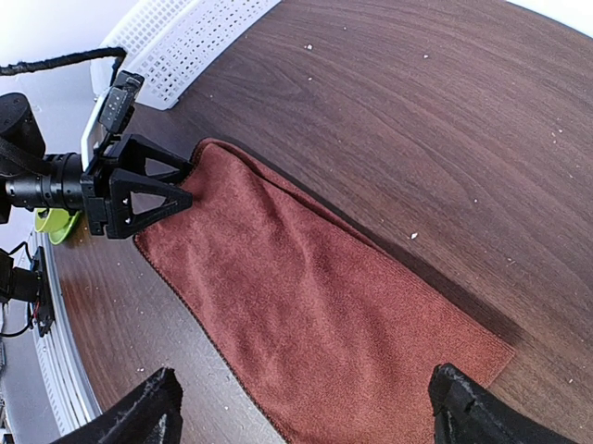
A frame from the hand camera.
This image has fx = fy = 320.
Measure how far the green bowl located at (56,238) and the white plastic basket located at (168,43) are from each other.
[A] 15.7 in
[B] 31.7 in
A
